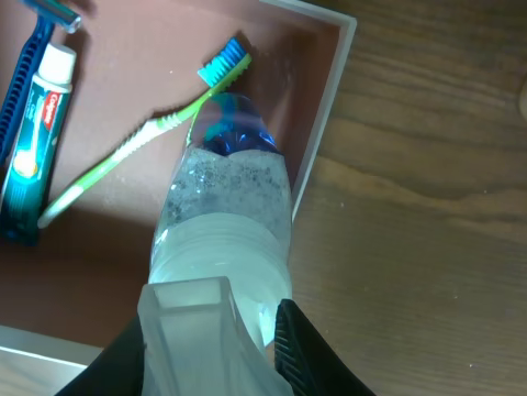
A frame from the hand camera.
What direction should the gripper shift laterally to get farther from the toothpaste tube? Answer in JSON.
Answer:
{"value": "right"}
The spot occupied by the green toothbrush at (222, 70) is where the toothpaste tube at (18, 210) needs to end up; what move in the camera's left/right, up/down and forward/back directions gets it there? [cm] Count right and down and forward as positive. Answer in JSON.
Answer:
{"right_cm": 14.0, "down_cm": -8.4, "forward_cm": -3.3}
